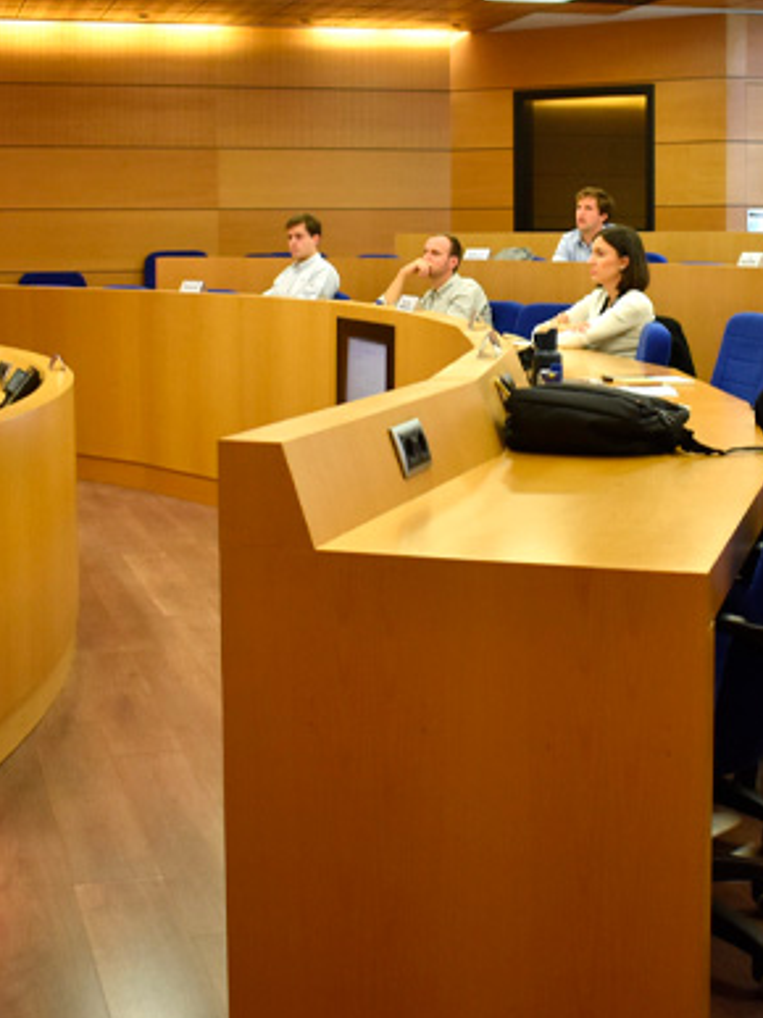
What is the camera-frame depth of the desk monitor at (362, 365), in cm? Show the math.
Opposite edges: (346, 318), (346, 403)
Physical size across the line of sight ~ 31.4 cm
Size in the image = 403 - 318 = 85 px
Focal length ~ 1730 px
Depth = focal length * physical size / size in the image = 1730 * 31.4 / 85 = 639.1 cm
